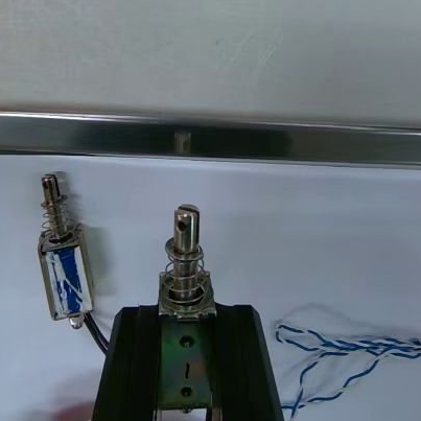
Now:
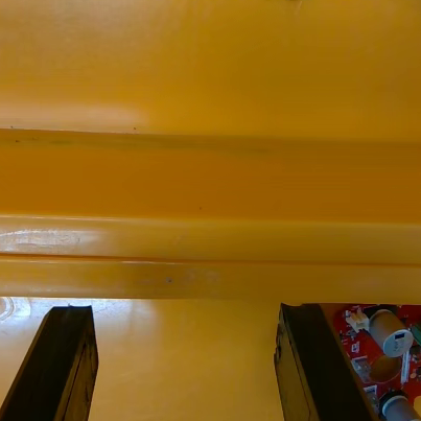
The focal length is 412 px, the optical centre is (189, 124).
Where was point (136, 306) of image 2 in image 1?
out of view
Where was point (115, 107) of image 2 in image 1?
out of view
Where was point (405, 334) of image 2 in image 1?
out of view
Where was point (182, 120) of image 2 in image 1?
out of view
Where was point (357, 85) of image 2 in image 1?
out of view
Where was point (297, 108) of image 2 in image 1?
out of view
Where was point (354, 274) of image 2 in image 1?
out of view
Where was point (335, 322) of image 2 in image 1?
out of view
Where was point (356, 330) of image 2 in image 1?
out of view
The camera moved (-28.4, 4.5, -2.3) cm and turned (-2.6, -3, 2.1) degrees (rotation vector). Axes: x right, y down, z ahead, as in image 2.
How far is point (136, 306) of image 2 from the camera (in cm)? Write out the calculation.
In image 1: out of view, so can't triangulate
Estimated depth ≈ 21.3 cm
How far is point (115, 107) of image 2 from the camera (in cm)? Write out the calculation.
In image 1: out of view, so can't triangulate
Estimated depth ≈ 18.2 cm
